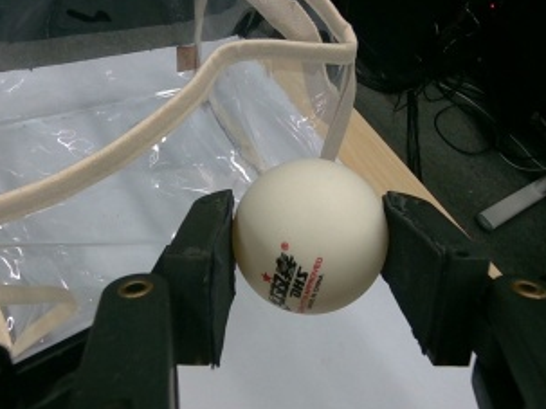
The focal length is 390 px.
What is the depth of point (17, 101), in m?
0.361
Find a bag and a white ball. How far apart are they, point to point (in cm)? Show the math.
Bag: at (103, 103), depth ≈ 38.9 cm
White ball: at (310, 233), depth ≈ 7.3 cm
Offset in the image plane ≈ 20.6 cm
Depth offset = 38.9 - 7.3 = 31.6 cm
Straight-line distance = √(offset in the image plane² + depth offset²) = √(20.6² + 31.6²) = 37.7 cm
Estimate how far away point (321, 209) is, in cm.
7.5
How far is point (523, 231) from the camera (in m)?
1.363
